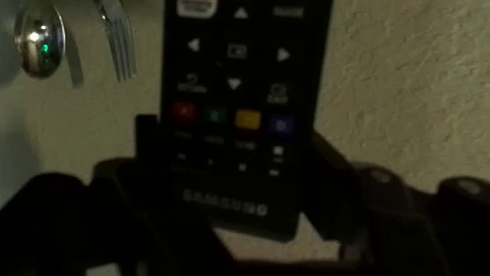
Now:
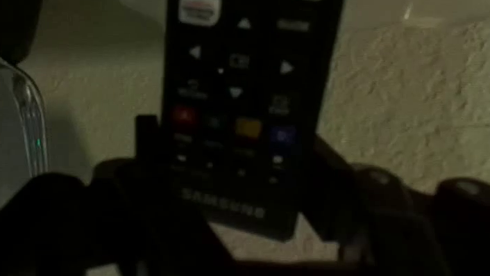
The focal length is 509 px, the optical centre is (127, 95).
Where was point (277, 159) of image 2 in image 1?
moved
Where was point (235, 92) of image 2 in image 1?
moved
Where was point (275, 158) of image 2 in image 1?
moved
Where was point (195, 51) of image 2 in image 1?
moved
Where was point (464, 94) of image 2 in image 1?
out of view
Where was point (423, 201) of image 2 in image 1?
on the gripper
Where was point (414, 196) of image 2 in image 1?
on the gripper
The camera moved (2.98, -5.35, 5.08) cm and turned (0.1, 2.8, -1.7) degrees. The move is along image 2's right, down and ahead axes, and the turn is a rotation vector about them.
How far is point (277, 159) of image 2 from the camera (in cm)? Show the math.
Match in image 1: it moved, so can't triangulate
Depth ≈ 13.9 cm
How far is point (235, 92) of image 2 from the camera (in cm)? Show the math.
Match in image 1: it moved, so can't triangulate
Depth ≈ 13.5 cm
